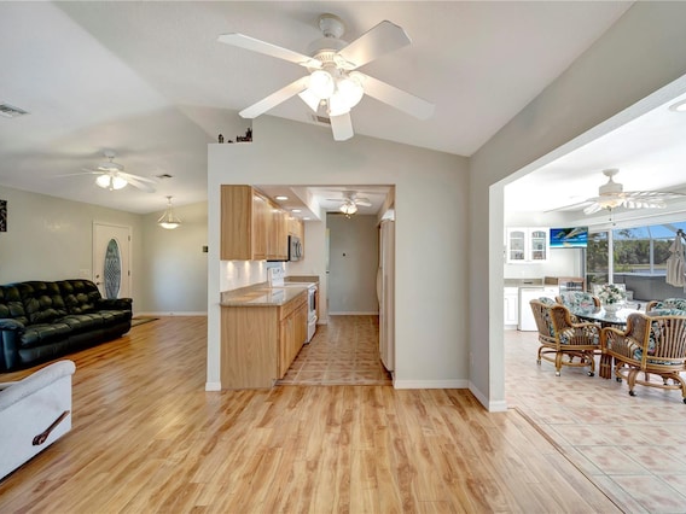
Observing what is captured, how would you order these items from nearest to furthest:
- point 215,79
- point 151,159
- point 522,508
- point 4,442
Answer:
point 522,508 → point 4,442 → point 215,79 → point 151,159

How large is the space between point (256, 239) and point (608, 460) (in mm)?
3784

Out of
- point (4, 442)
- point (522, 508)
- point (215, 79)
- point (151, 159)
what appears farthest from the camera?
point (151, 159)

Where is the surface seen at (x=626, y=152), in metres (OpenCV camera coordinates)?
(2.96, -1.09, 3.25)

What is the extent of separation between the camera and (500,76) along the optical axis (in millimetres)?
2049

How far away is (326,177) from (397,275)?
1326 millimetres

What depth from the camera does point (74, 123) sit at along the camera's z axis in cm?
388

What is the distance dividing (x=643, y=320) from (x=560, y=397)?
1.15 m

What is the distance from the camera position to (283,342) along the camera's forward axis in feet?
12.5

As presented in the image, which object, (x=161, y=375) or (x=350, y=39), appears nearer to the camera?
(x=350, y=39)

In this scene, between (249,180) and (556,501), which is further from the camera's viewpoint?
(249,180)

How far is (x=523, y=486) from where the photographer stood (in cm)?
200

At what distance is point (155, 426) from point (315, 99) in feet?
9.67

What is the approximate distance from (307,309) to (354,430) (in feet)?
9.31

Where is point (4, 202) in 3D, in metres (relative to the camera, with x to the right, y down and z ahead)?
(-5.08, -0.83, 5.20)

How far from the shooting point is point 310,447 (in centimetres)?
250

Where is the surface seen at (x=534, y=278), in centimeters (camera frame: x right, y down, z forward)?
(423, 46, 698)

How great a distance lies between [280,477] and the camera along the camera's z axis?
2176 mm

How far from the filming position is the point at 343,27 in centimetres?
183

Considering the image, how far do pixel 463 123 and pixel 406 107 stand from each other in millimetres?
1151

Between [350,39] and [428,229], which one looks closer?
[350,39]

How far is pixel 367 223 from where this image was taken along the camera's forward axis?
852 centimetres

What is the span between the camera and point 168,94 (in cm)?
345
